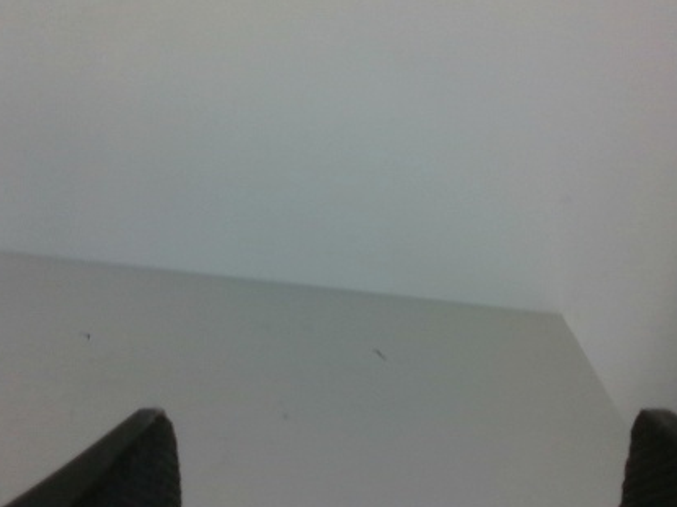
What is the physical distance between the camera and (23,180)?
0.64m

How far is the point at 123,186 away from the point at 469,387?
13.33 inches

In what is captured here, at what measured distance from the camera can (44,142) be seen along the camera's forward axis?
2.064ft

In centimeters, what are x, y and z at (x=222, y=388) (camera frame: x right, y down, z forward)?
(-7.4, 8.6, 47.4)

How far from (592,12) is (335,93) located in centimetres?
21.3

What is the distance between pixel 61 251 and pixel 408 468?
39.4cm

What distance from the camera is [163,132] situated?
0.62 meters

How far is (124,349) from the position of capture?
0.50 meters

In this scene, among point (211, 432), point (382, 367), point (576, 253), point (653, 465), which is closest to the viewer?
point (653, 465)

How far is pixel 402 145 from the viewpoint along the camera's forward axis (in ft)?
2.03

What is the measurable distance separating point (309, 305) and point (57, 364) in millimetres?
197

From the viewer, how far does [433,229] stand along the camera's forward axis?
0.65 metres

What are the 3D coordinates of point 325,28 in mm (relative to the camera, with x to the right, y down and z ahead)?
(-10, -178, 586)

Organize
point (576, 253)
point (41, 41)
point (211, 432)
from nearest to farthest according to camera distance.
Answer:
point (211, 432), point (41, 41), point (576, 253)

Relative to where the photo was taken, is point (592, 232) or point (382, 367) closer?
point (382, 367)

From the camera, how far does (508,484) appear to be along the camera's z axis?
41.5cm

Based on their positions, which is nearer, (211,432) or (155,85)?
(211,432)

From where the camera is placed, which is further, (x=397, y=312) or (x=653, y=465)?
(x=397, y=312)

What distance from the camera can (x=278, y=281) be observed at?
666 millimetres

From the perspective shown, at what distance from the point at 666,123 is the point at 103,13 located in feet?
1.52

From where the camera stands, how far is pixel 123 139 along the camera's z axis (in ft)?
2.05

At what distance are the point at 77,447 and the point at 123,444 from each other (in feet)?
1.11

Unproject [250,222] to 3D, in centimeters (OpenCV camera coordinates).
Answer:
(-7.7, -2.7, 65.0)
